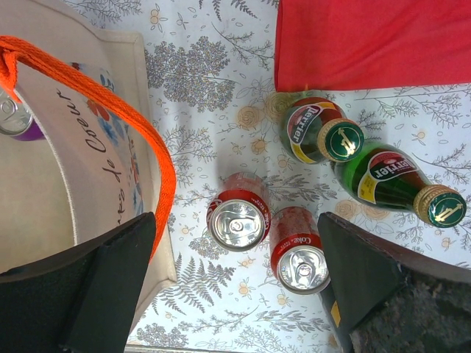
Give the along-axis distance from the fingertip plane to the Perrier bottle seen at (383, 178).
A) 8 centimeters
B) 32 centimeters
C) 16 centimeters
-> A
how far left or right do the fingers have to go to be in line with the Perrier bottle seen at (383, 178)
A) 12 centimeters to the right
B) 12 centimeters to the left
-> A
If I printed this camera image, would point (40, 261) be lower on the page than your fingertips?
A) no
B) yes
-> B
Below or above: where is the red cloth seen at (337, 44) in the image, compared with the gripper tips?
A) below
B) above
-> B
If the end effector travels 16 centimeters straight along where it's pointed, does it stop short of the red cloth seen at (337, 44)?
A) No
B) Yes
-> B
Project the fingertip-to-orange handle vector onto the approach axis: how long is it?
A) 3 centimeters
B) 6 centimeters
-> B
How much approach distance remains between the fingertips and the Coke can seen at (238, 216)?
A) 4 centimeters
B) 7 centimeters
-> B
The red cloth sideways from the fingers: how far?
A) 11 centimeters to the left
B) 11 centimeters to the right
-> B
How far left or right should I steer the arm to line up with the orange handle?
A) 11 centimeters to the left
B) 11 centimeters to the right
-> A
